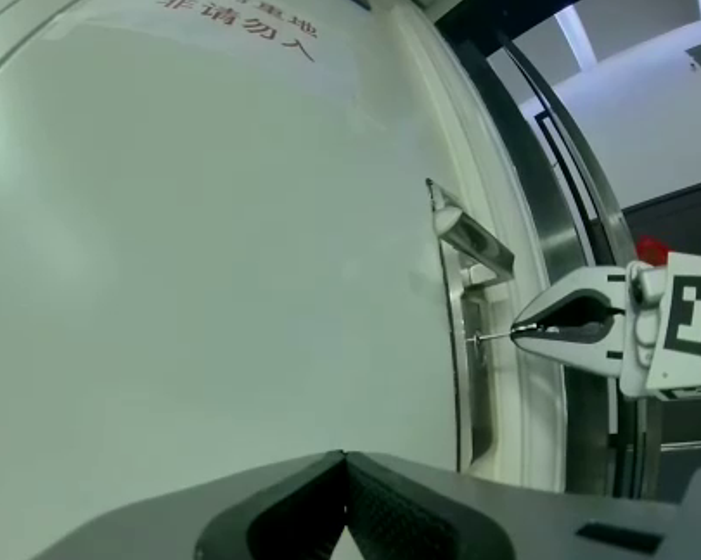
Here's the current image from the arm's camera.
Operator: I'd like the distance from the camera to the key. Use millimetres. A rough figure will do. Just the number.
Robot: 264
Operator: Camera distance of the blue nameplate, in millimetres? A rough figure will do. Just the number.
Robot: Not in frame.
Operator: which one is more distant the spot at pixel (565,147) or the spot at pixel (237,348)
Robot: spot at pixel (565,147)
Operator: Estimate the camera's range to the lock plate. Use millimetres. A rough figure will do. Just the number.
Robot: 231
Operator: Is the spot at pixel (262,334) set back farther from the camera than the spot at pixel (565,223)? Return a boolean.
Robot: False
